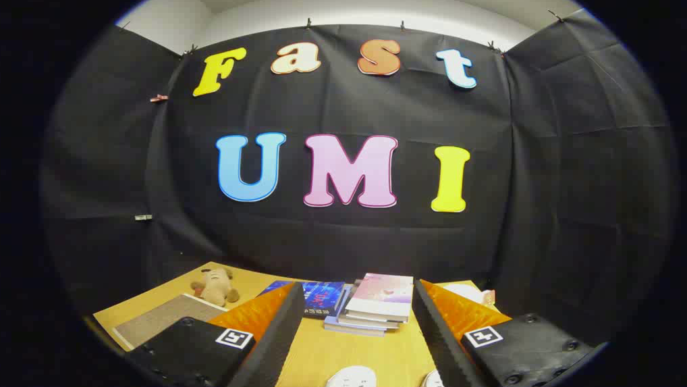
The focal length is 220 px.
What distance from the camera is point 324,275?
2.863 feet

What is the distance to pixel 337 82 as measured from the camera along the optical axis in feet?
2.699

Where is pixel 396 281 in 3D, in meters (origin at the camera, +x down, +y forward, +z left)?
(0.306, 0.604, -0.154)

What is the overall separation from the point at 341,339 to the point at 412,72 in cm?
115.3

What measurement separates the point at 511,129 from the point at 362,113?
2.453 feet

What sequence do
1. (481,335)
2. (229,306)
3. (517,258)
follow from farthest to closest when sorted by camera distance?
(517,258) > (229,306) > (481,335)

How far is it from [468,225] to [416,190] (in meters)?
0.311

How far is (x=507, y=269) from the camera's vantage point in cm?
79.8

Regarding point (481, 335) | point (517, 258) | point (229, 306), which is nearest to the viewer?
point (481, 335)

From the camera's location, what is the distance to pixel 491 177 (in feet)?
2.757

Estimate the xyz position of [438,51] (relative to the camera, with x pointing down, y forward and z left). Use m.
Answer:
(-0.815, 0.805, -0.452)

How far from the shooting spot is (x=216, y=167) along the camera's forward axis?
2.864 feet

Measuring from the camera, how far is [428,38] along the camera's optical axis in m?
0.799

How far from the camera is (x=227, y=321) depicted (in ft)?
0.272

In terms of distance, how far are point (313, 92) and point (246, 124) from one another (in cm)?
32.4

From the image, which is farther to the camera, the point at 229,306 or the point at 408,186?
the point at 408,186

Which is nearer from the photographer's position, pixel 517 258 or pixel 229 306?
pixel 229 306

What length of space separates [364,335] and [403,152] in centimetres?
73.9

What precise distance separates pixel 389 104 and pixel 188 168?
0.984 meters

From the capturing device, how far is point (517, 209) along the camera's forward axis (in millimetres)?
800

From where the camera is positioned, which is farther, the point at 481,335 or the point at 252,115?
the point at 252,115

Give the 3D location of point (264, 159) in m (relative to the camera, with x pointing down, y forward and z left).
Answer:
(-0.156, 0.855, 0.325)

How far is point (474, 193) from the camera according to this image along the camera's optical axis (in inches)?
33.32
